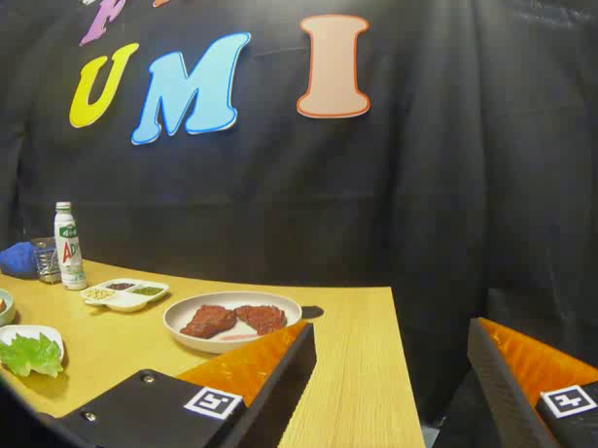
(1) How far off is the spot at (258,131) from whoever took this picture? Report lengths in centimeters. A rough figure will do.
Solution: 64 centimeters
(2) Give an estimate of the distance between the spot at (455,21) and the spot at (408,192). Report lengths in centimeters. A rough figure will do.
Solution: 42 centimeters
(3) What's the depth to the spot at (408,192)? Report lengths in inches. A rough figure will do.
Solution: 22 inches
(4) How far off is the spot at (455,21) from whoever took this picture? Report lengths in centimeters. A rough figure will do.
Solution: 45 centimeters
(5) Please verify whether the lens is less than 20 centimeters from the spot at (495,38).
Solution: no
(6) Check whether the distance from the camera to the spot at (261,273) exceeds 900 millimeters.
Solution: no
